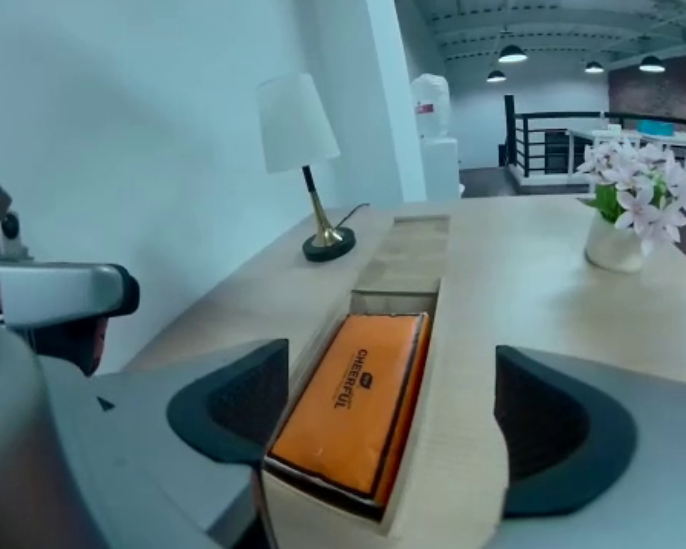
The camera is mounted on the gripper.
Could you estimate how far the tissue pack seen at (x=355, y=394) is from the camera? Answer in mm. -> approximately 172 millimetres
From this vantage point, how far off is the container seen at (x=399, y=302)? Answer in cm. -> approximately 27.0 centimetres
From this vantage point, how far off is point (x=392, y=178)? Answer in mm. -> approximately 986 millimetres
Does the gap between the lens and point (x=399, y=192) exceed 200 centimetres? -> no
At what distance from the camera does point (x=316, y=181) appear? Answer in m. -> approximately 0.891 metres
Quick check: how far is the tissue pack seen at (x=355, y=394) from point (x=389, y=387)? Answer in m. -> approximately 0.026 metres
